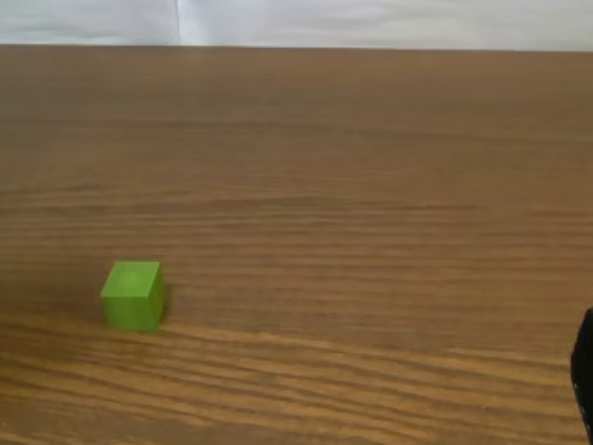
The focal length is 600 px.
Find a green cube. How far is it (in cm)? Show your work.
Location: (134, 295)
Edges: (132, 260), (132, 330)
Span in the image = 330 - 260 = 70 px
Real span ~ 3.8 cm
Depth = focal length * real span / span in the image = 600 * 3.8 / 70 = 32.6 cm
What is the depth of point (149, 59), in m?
0.648
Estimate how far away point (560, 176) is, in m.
0.430
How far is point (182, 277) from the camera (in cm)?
36.4
